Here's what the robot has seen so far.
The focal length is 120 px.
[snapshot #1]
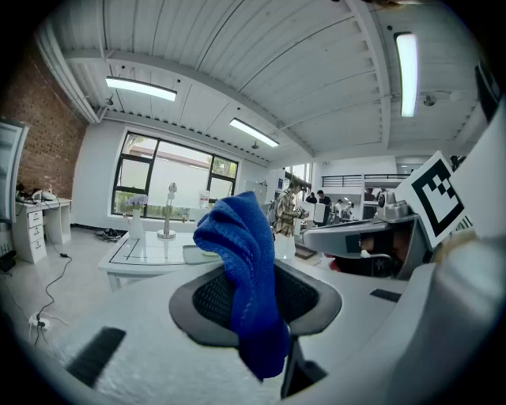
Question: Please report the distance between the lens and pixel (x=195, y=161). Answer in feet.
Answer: 10.8

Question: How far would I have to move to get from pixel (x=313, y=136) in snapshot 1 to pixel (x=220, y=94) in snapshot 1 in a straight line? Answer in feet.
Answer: 7.3

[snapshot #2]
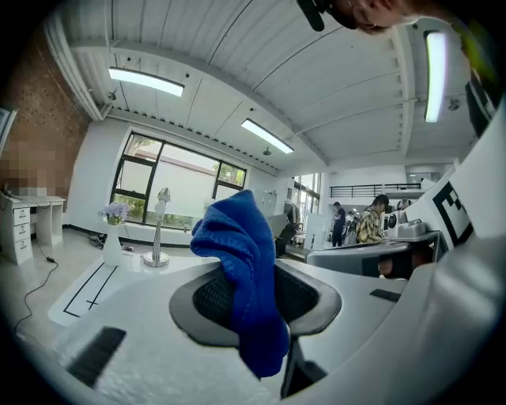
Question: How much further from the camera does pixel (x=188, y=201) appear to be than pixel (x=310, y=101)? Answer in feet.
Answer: 5.2

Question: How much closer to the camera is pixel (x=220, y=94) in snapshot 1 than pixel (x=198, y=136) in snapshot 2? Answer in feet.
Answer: 4.2

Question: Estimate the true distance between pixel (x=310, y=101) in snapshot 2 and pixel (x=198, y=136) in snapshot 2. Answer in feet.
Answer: 8.6

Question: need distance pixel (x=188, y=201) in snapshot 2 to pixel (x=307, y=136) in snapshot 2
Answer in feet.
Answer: 10.6

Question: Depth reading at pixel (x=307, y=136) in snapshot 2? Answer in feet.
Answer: 7.3

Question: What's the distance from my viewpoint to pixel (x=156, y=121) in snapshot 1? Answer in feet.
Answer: 7.2

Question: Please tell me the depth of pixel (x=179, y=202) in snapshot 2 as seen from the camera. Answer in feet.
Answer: 9.2

